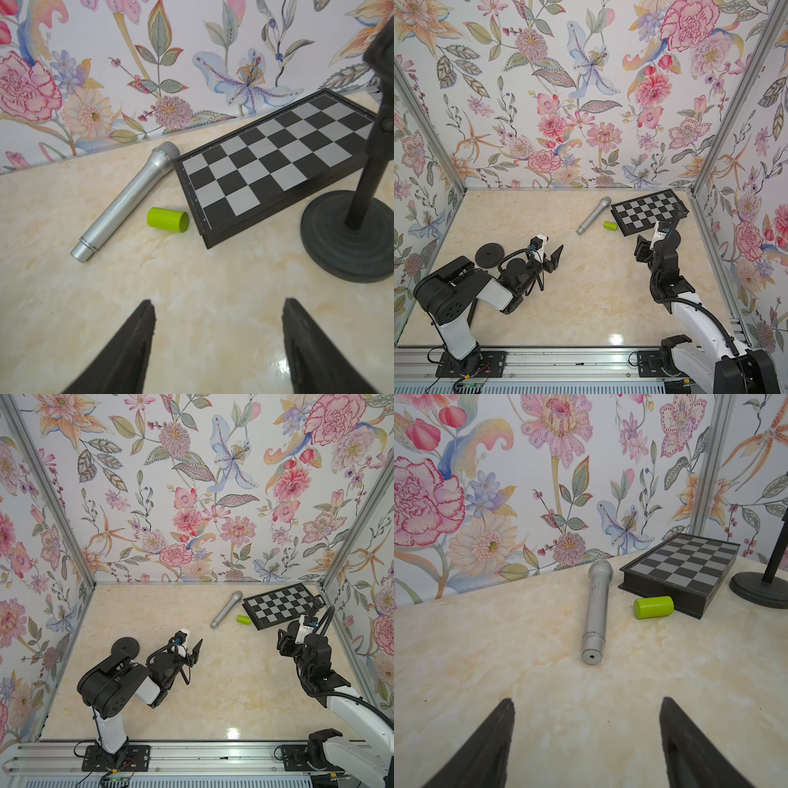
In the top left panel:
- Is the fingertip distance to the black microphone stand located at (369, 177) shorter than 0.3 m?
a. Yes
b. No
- a.
